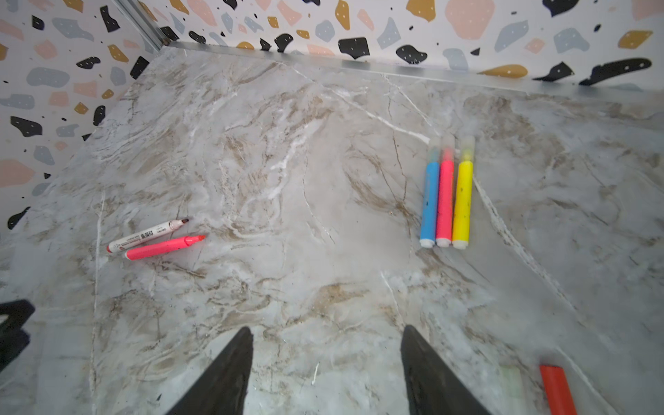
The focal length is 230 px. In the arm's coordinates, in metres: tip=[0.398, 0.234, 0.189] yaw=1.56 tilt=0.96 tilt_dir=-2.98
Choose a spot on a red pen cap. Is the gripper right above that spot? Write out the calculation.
Red pen cap: pixel (557, 392)
Going straight down, the gripper lands at: (362, 334)
Offset right in the picture ~ 0.151 m
Offset up in the picture ~ -0.039 m
Picture right, in the arm's axes = (cos(yaw), sin(yaw)) = (cos(1.56), sin(1.56)) = (0.011, 1.000)
Picture up, in the arm's axes = (-sin(yaw), cos(yaw)) = (-1.000, 0.011)
Move = offset right * picture right + offset up * picture up = 0.151 * (0.011, 1.000) + (-0.039) * (-1.000, 0.011) = (0.041, 0.151) m
Goal = tip + move = (0.398, 0.234) + (0.041, 0.151) = (0.439, 0.385) m
Length of the move = sqrt(0.041**2 + 0.151**2) = 0.156 m
Lined up (within 0.02 m)? 0.156 >= 0.02, so no
